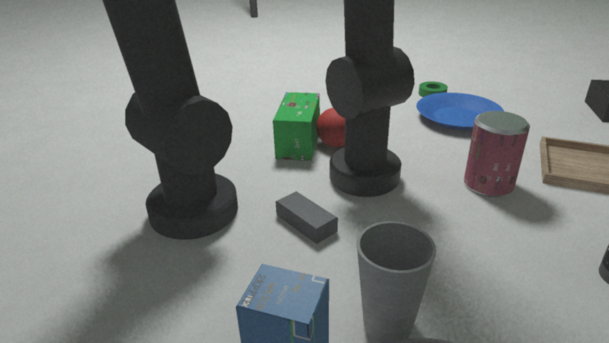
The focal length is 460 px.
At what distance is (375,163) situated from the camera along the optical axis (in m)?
0.683

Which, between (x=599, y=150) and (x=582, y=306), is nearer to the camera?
(x=582, y=306)

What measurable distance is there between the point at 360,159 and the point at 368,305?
27.7cm

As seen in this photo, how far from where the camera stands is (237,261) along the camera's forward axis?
57.4 cm

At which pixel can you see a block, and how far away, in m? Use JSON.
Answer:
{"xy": [306, 217], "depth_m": 0.606}

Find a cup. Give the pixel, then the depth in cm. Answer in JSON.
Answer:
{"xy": [391, 287], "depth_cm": 41.1}

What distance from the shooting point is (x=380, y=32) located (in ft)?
1.927

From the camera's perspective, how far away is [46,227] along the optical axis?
0.643 metres

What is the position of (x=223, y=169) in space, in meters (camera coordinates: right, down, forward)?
(-0.135, -0.003, 0.767)

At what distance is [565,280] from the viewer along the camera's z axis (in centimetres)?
53.3

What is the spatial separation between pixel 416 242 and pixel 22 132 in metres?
0.829

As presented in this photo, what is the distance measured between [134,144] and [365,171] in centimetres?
44.6

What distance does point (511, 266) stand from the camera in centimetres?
55.4

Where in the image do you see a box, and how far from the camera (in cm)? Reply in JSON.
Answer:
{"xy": [296, 126], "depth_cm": 75.4}

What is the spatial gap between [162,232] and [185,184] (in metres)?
0.077

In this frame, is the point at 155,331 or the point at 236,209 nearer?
the point at 155,331

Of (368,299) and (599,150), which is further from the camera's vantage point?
(599,150)

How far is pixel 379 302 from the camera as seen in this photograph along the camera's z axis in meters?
0.430

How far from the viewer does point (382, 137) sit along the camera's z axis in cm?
66.4

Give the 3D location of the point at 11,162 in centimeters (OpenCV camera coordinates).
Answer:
(-51.7, -1.5, 80.5)
